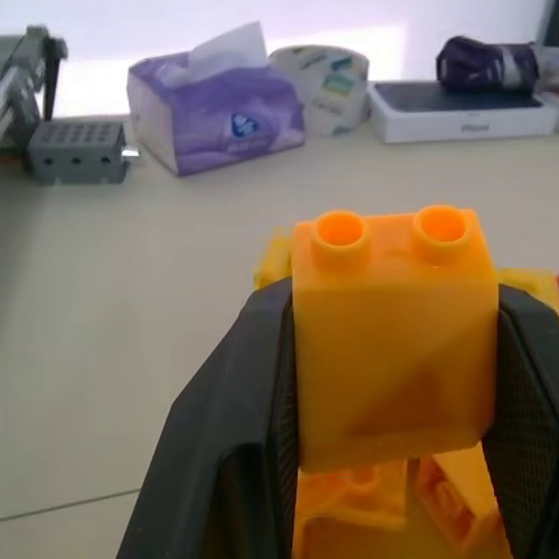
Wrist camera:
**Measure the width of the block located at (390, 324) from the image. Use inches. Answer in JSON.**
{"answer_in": 1.2}

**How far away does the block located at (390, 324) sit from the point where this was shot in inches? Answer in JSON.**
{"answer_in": 3.1}

